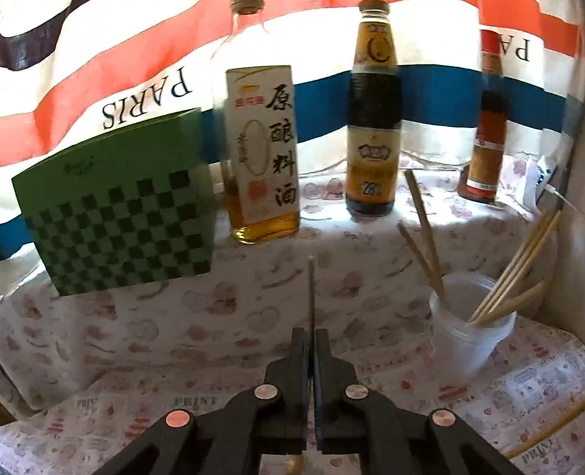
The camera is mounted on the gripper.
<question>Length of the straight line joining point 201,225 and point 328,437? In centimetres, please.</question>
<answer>roughly 19.0 cm</answer>
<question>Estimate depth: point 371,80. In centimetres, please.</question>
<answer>roughly 24.5 cm</answer>
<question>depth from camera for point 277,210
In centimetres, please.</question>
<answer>roughly 26.7 cm</answer>
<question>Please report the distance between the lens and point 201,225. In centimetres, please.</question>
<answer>roughly 22.0 cm</answer>
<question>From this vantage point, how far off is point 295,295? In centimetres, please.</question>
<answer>roughly 29.1 cm</answer>
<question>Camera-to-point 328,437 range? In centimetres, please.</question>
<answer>roughly 6.1 cm</answer>
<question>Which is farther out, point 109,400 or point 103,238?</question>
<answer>point 109,400</answer>
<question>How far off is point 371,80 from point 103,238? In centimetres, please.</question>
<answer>roughly 28.8 cm</answer>
